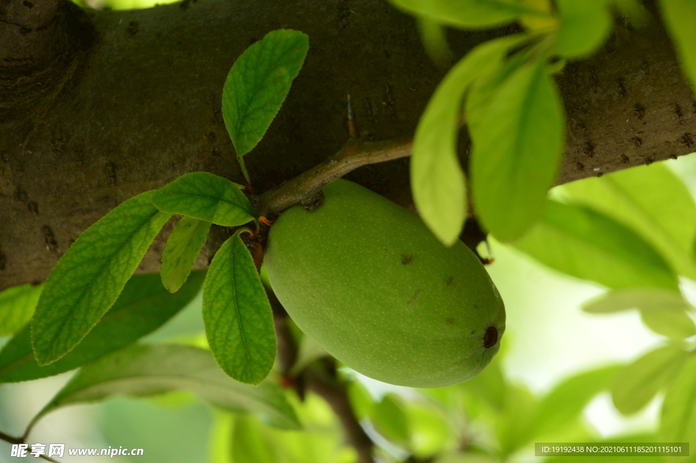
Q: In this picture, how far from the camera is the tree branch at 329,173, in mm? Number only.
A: 217
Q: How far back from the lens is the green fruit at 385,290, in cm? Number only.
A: 22.7
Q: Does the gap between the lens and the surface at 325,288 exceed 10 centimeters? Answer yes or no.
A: yes
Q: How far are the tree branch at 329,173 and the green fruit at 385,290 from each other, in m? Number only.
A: 0.041
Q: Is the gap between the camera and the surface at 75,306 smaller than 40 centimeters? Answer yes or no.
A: yes
